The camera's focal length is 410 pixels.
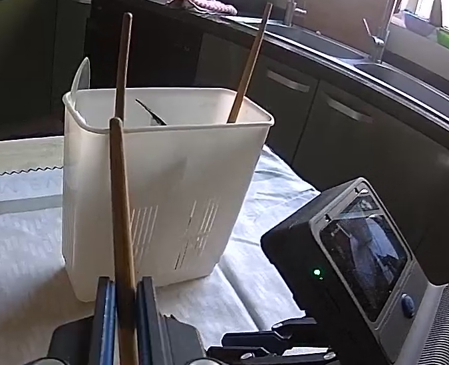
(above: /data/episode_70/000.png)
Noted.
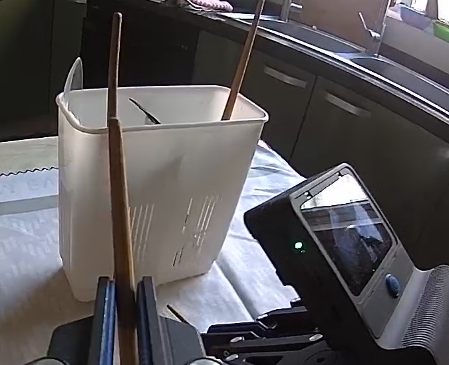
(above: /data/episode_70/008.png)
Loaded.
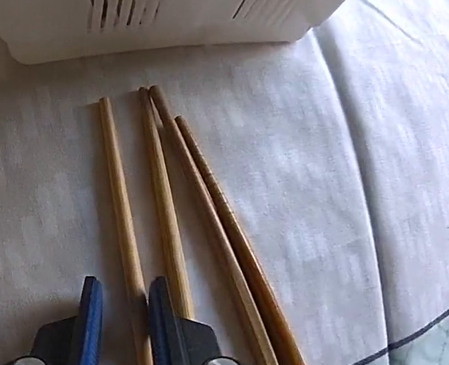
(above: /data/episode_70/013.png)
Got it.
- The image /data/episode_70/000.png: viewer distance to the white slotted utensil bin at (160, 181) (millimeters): 267
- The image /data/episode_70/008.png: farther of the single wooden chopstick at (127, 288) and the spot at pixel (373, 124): spot at pixel (373, 124)
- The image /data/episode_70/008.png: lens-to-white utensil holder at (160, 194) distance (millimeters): 278
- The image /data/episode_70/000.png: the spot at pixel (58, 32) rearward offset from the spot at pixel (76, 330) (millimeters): 1583
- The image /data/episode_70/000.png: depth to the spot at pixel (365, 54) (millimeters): 1313
